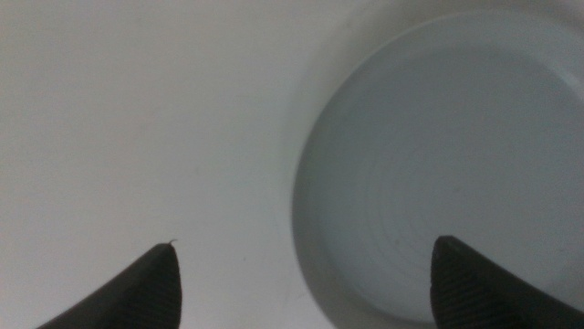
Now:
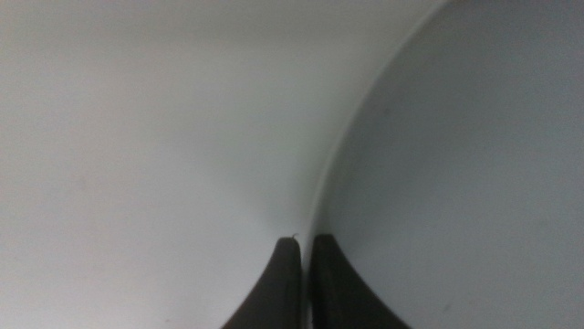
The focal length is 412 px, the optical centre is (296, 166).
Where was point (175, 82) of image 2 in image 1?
[252, 100]
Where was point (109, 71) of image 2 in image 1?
[214, 96]
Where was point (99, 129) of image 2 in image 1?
[208, 131]
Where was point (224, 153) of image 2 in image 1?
[283, 143]
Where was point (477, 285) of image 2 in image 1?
[465, 232]
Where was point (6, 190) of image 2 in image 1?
[154, 172]
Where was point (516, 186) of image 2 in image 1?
[485, 158]
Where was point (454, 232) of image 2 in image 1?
[443, 192]
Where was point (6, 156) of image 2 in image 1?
[155, 150]
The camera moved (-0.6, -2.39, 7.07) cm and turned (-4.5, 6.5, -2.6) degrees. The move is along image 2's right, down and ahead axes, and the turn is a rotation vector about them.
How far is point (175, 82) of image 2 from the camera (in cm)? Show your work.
In image 1: (252, 100)
Lens distortion: small
Corrected for the turn = (252, 100) rotated by (4.5, -6.5, 2.6) degrees = (207, 62)
Parallax in x = 207 − 175 = 32 px
Pixels from centre = 207 − 296 = -89 px
Depth = (focal length × move right − pixels from centre × move ahead) / parallax = (412 × (-0.6) − (-89) × 7.07) / 32 = (-247.2 − (-629.23)) / 32 = 382.03 / 32 = 11.9 cm
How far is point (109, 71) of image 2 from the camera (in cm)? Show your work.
In image 1: (214, 96)
Lens distortion: small
Corrected for the turn = (214, 96) rotated by (4.5, -6.5, 2.6) degrees = (166, 55)
Parallax in x = 166 − 109 = 57 px
Pixels from centre = 166 − 296 = -130 px
Depth = (focal length × move right − pixels from centre × move ahead) / parallax = (412 × (-0.6) − (-130) × 7.07) / 57 = (-247.2 − (-919.1)) / 57 = 671.9 / 57 = 11.8 cm
